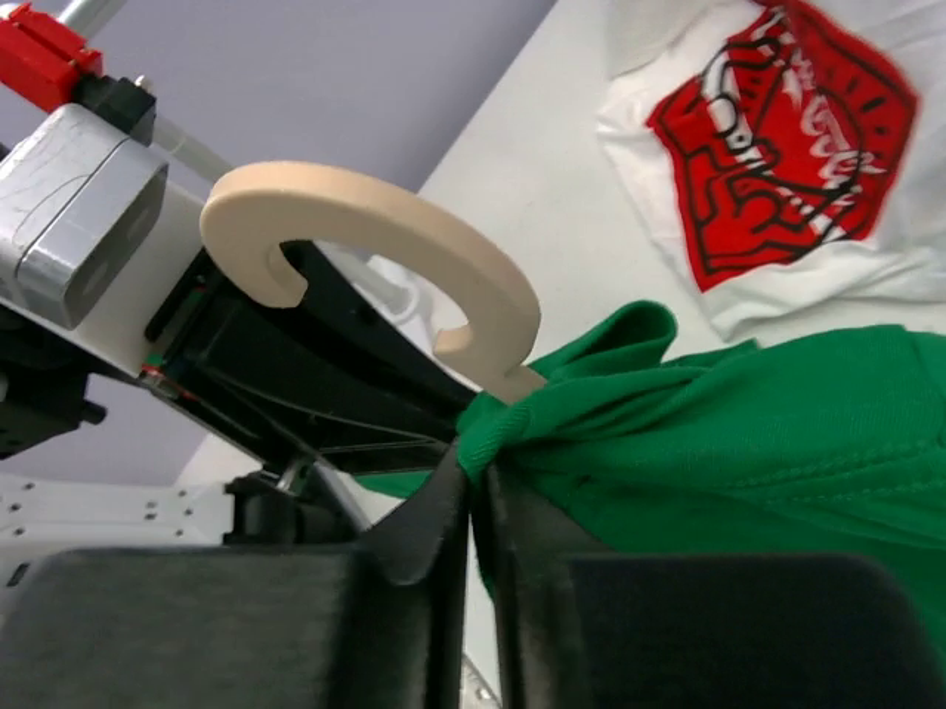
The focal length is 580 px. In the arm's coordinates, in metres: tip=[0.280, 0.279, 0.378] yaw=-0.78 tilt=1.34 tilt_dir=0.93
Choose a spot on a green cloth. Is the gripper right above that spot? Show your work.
Green cloth: at (803, 443)
Where the gripper would land: (740, 556)
Error right in the image ≈ 0.071 m
Error up in the image ≈ -0.005 m, ignoring height (the point only appears above the landing spot because of the viewpoint)
Image right, in the arm's axes = (cos(yaw), sin(yaw)) = (cos(-0.78), sin(-0.78)) = (0.711, -0.703)
Image up, in the arm's axes = (-sin(yaw), cos(yaw)) = (0.703, 0.711)
Move = error right × image right + error up × image up = 0.071 × (0.711, -0.703) + (-0.005) × (0.703, 0.711) = (0.047, -0.053) m
Target = tip + move = (0.280, 0.279) + (0.047, -0.053) = (0.327, 0.226) m
Length of the move = √(0.047² + (-0.053)²) = 0.071 m
Lined up (within 0.02 m)? 0.071 ≥ 0.02, so no
